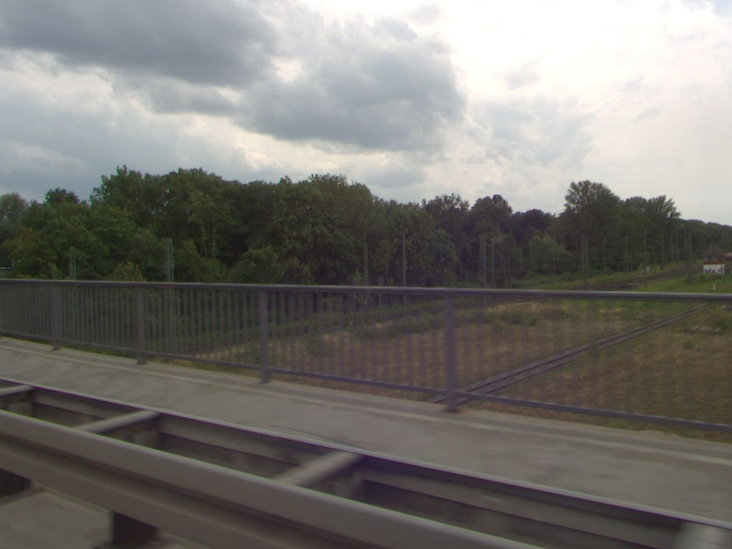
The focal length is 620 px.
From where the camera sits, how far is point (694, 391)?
3926 cm

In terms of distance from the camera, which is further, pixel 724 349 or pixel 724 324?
pixel 724 324

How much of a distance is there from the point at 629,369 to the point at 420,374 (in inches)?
660

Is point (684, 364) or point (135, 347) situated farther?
point (684, 364)

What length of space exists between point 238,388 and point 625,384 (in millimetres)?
27932

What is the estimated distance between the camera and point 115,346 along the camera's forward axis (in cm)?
859

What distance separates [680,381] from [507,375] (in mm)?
13099

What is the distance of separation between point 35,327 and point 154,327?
3.49 m

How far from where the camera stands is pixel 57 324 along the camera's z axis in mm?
9847

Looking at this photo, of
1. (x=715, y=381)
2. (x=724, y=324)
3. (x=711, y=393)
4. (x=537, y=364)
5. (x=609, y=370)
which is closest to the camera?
(x=711, y=393)

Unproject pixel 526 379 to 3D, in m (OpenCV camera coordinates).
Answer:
(12.12, 7.58, 45.21)

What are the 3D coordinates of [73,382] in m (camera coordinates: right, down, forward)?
(-3.12, 1.11, 7.20)

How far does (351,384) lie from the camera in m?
46.7

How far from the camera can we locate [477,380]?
153ft

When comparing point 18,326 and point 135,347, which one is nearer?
point 135,347

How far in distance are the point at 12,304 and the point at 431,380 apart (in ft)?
123

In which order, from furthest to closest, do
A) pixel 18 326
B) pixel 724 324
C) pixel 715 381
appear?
pixel 724 324
pixel 715 381
pixel 18 326

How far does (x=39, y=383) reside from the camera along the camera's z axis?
23.9 ft

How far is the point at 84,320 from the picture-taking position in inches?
367

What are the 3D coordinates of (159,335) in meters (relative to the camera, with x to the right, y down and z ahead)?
(-2.45, 0.71, 7.91)

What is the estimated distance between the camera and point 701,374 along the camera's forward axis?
44465mm

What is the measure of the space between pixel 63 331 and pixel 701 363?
51.2 meters

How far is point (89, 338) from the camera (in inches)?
365
